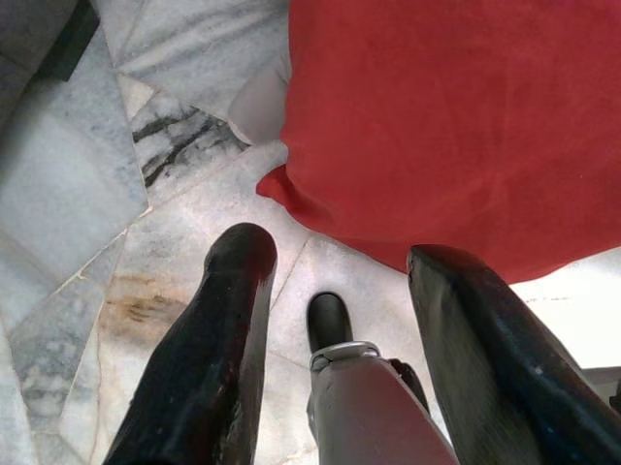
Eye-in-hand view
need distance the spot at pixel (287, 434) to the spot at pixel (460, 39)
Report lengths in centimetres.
63.2
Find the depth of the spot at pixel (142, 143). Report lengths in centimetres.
66.0
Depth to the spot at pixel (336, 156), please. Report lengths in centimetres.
34.0
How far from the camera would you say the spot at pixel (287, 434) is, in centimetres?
64.1
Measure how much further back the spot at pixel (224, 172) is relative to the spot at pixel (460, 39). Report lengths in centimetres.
46.5
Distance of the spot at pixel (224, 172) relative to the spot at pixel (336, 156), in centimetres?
36.1
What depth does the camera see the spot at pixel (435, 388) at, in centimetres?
8.8
